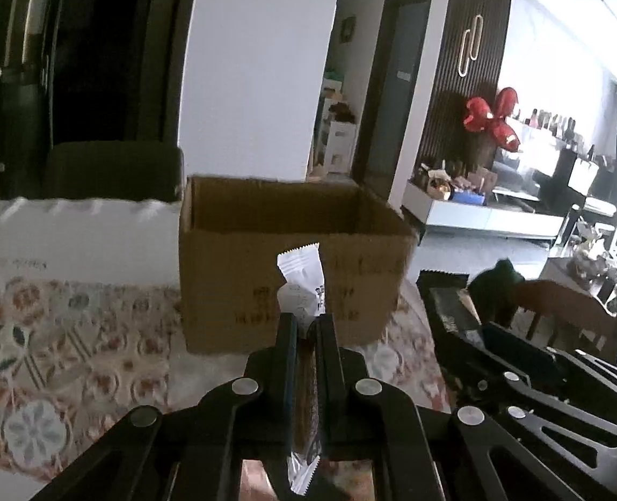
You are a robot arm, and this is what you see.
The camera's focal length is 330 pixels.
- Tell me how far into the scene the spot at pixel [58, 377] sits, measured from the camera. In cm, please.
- It's about 25.2 centimetres away.
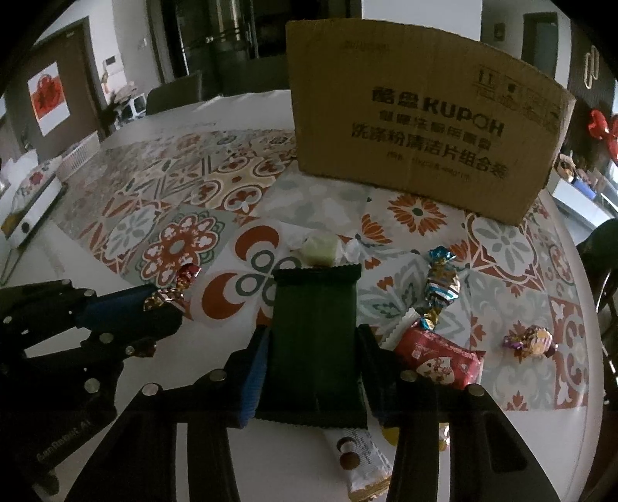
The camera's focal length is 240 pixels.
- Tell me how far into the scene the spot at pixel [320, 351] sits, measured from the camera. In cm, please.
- It's about 10.8 centimetres away.
